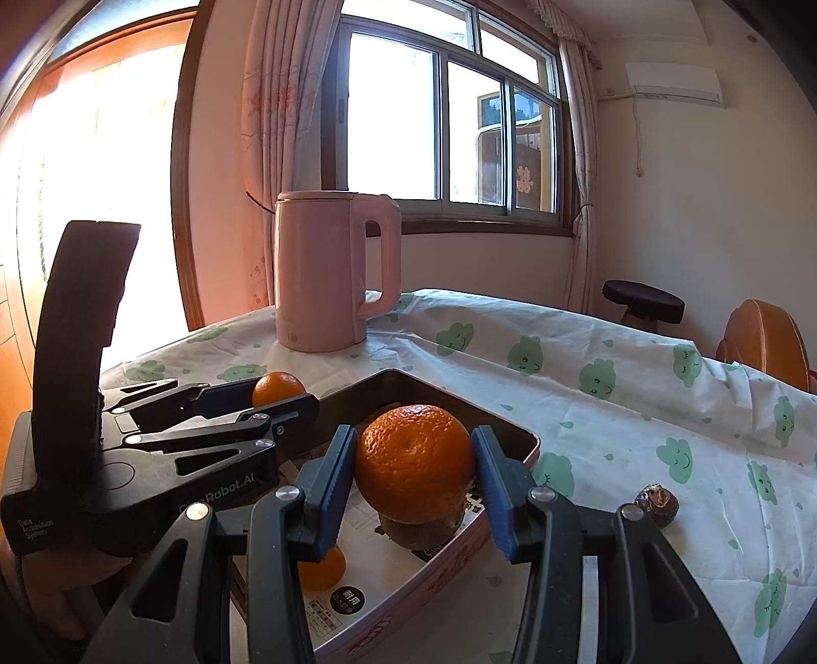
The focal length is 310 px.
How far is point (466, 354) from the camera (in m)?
0.387
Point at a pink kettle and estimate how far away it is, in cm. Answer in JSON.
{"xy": [321, 307], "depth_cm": 39.7}
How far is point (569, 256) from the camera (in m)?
2.043
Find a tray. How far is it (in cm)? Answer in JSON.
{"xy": [387, 582], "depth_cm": 14.1}
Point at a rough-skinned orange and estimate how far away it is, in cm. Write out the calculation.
Location: (415, 452)
Endpoints: (355, 464), (474, 464)
Apparent size = 474 − 355 = 119 px
Actual size ≈ 4.1 cm
Depth = focal length × actual size / apparent size = 310 × 4.1 / 119 = 10.7 cm
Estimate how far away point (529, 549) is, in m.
0.061
